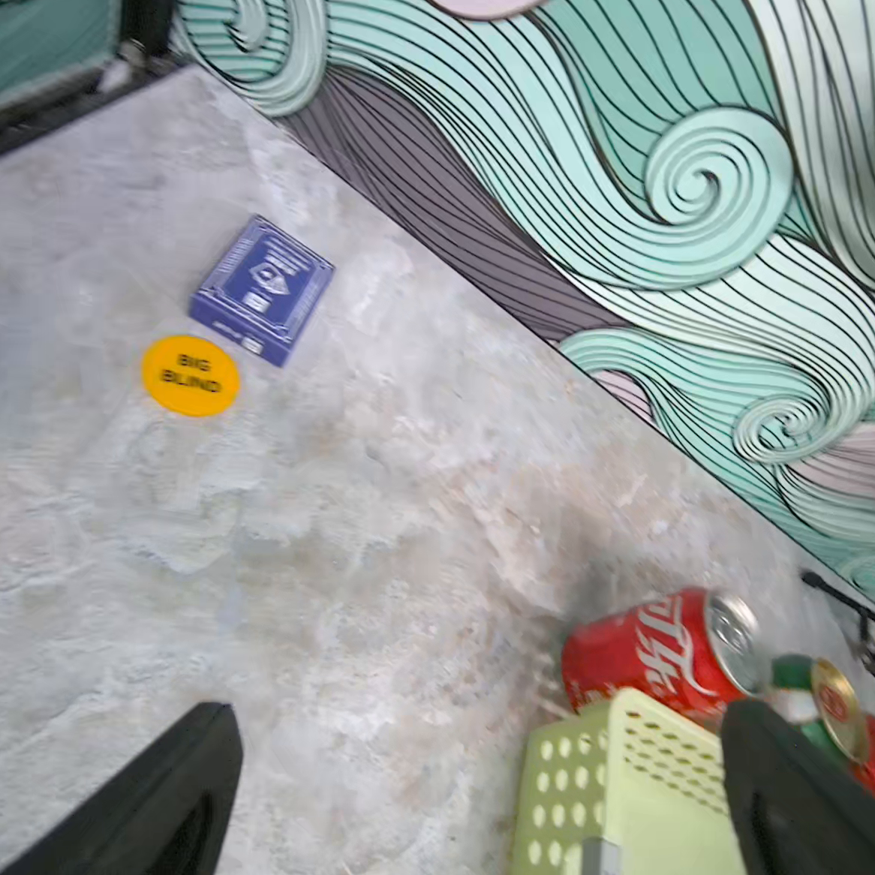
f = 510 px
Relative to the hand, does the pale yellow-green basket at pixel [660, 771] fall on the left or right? right
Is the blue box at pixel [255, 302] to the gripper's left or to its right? left
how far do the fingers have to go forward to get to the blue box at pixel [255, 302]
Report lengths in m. 0.249
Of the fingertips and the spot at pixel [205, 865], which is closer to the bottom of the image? the spot at pixel [205, 865]
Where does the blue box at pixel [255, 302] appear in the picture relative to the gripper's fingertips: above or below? above
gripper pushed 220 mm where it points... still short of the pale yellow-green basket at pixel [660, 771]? no
